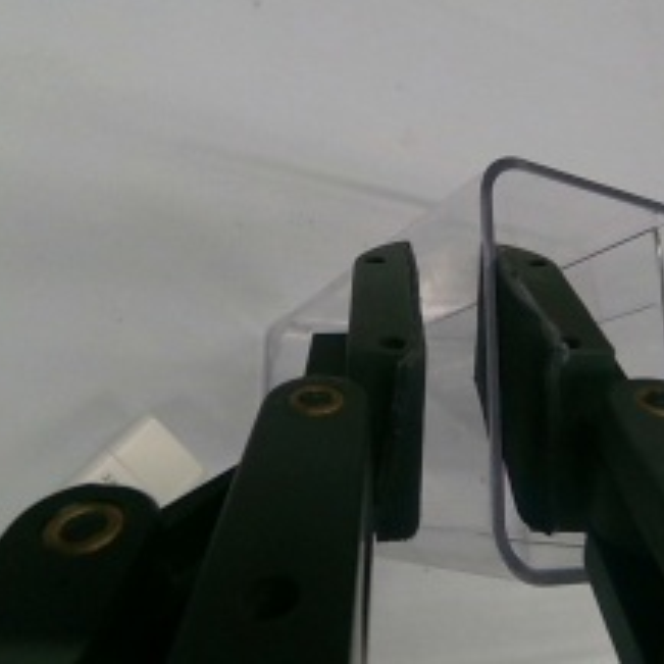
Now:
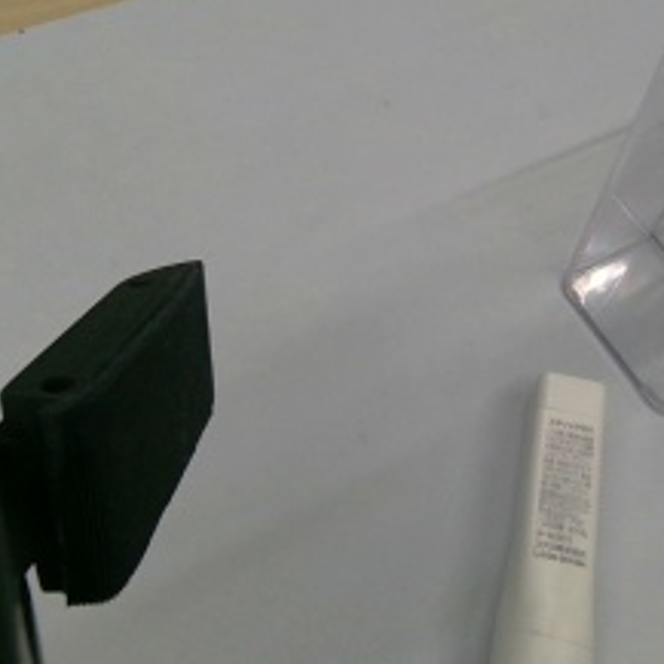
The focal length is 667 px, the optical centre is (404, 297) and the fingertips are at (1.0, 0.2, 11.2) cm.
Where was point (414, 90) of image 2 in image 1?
[297, 11]
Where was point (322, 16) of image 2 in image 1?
out of view
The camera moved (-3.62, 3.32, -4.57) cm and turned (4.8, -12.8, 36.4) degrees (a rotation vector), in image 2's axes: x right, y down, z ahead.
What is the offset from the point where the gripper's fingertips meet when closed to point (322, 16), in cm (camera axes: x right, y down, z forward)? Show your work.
Same point in image 1: out of view, so can't triangulate
Depth by eye ≈ 29.3 cm
Right of the camera = (x - centre x) * depth / focal length = (322 - 404) * 29.3 / 667 = -3.6 cm
Down from the camera = (y - centre y) * depth / focal length = (16 - 297) * 29.3 / 667 = -12.3 cm
Offset = (right, down, depth) - fingertips = (-3.6, -12.3, 29.3) - (1.0, 0.2, 11.2) = (-4.6, -12.5, 18.1) cm
If I closed now, would that point be between the fingertips? no
